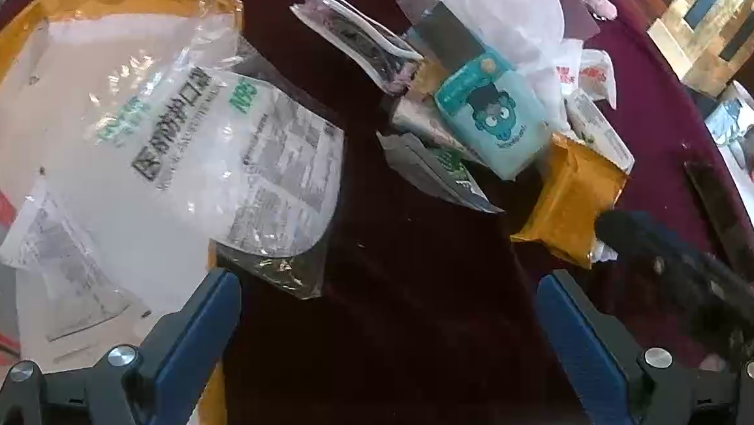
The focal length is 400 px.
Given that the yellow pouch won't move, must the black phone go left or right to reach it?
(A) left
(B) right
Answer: A
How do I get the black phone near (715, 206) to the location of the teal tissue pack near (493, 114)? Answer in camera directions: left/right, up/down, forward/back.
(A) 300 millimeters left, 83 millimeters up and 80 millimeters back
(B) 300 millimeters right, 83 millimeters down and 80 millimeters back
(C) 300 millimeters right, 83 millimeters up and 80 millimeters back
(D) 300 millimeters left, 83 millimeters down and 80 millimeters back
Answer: A
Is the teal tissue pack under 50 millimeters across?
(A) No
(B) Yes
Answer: A
